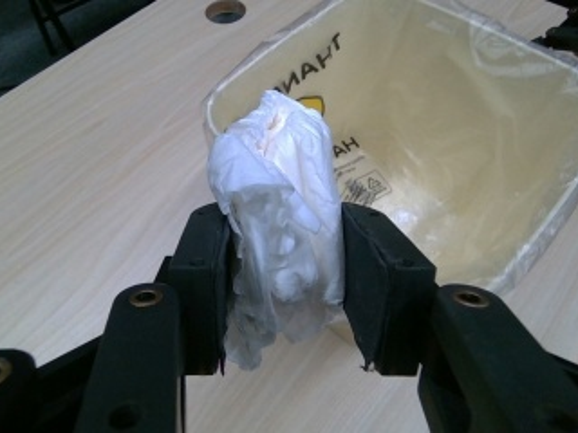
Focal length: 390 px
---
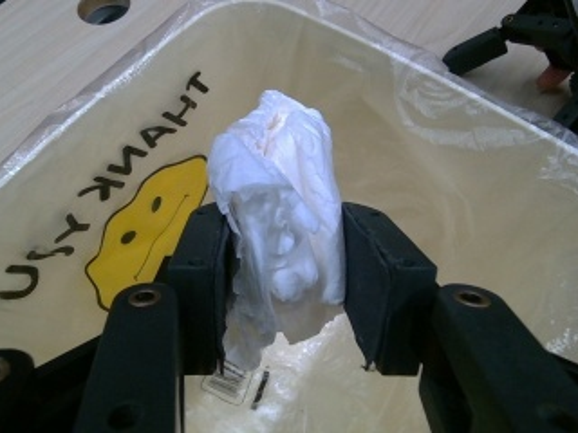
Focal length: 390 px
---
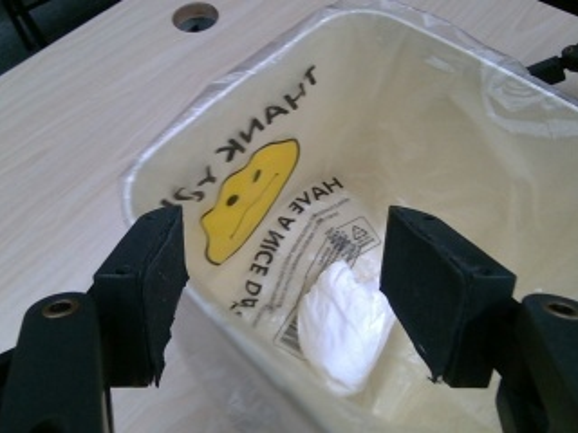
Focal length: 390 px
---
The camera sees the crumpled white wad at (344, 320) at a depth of 26 centimetres.
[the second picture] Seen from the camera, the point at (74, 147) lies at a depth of 13 centimetres.
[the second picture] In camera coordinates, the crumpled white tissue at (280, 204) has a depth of 9 centimetres.
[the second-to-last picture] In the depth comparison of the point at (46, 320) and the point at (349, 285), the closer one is the point at (349, 285).
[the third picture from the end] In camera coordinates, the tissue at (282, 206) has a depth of 9 centimetres.
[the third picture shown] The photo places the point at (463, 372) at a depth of 8 centimetres.
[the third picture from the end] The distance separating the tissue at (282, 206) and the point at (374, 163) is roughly 28 centimetres.
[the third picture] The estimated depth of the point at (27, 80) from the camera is 36 centimetres.
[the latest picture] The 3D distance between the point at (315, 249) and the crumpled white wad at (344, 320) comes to 5 centimetres.
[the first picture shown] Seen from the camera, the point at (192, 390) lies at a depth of 26 centimetres.
